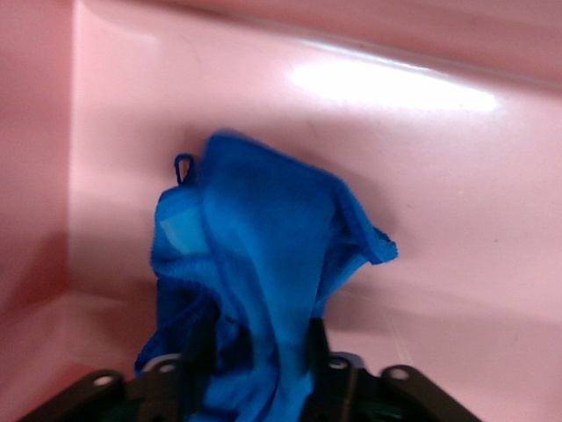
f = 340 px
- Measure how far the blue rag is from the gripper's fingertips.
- 0.059 m
